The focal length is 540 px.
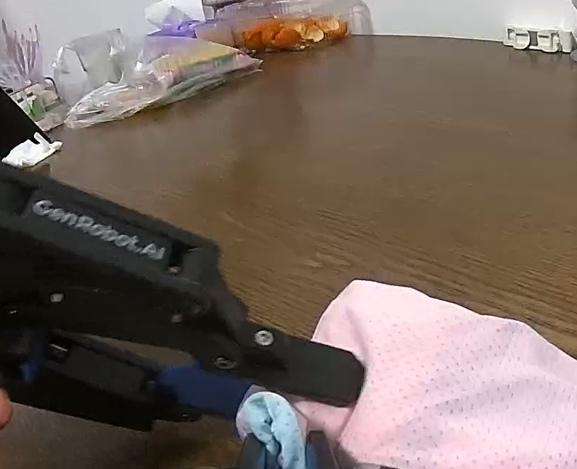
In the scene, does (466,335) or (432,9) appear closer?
(466,335)

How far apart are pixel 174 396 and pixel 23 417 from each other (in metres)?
0.107

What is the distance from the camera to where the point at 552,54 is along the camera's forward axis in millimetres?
621

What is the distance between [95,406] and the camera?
0.608 feet

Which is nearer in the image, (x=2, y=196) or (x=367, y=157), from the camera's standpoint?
(x=2, y=196)

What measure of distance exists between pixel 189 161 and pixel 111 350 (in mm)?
319

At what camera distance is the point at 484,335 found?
6.56 inches

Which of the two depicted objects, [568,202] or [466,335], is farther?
[568,202]

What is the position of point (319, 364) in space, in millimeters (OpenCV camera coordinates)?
(10, 40, 164)

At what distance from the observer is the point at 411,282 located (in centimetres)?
26.4

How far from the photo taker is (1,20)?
7.422ft

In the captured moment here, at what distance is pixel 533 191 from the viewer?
0.323 meters

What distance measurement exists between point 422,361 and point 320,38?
769mm

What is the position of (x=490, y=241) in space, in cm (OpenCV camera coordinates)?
(11.0, 0.1, 28.4)

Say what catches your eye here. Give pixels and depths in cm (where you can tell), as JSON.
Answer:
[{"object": "brown wooden table", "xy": [506, 172], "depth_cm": 35.1}, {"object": "pink mesh garment", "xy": [491, 404]}]

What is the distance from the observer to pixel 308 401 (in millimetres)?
165

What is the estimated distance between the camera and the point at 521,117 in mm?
439

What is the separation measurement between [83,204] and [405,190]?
26.2 centimetres
